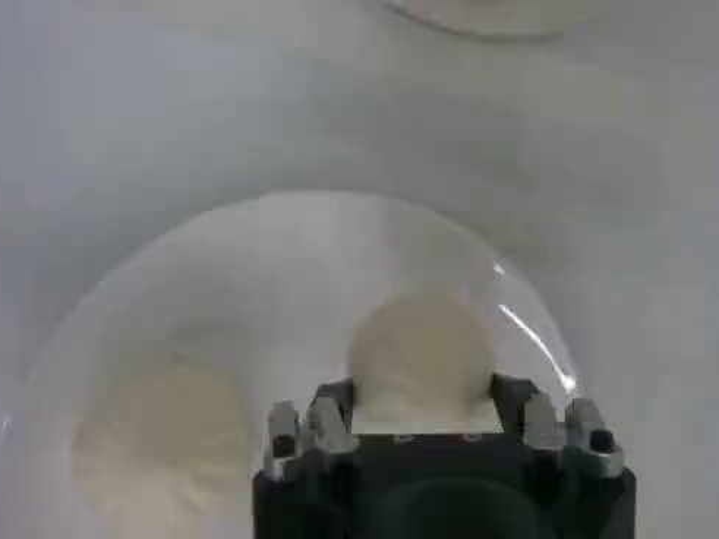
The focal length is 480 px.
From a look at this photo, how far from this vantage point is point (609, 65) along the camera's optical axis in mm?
300

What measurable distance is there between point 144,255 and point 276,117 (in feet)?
0.326

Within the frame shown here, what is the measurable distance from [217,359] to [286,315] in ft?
0.134

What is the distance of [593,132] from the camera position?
0.296 metres

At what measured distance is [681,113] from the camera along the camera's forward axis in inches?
12.11

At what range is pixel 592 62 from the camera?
298 millimetres

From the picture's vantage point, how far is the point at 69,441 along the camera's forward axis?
0.237m

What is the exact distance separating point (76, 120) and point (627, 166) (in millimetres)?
321

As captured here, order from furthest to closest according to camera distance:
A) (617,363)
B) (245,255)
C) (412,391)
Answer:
1. (617,363)
2. (245,255)
3. (412,391)

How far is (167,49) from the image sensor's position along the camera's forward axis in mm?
259

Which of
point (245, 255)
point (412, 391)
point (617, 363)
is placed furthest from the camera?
point (617, 363)

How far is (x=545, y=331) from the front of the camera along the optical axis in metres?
0.264

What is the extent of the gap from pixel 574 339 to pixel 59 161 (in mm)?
303

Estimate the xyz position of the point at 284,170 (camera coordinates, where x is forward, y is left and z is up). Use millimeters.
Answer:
(266, 40, 54)

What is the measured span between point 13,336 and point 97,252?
0.055 m

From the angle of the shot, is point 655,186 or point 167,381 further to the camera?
point 655,186

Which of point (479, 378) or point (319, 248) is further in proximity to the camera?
point (319, 248)

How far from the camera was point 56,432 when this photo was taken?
235mm

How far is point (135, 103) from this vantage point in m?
0.256

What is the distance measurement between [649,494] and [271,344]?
0.874ft

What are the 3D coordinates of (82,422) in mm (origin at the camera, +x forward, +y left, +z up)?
(238, 132, -73)

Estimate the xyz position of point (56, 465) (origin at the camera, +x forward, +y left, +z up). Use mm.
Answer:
(236, 143, -92)
